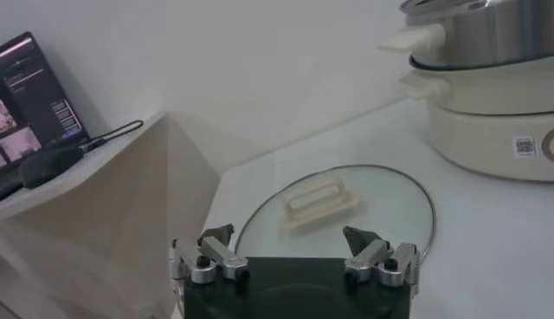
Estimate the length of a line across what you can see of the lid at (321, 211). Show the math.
True span ≈ 27.5 cm
Endpoints: (255, 211), (434, 211)
Span in pixels = 434 − 255 = 179 px
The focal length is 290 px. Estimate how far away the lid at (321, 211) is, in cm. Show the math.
Distance = focal length × true span ÷ span in pixels = 290 × 27.5 ÷ 179 = 44.6 cm
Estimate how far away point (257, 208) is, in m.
0.502
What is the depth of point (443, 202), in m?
0.353
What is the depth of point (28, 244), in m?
0.818
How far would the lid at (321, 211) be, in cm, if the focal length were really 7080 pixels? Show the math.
Distance = focal length × true span ÷ span in pixels = 7080 × 27.5 ÷ 179 = 1087.7 cm
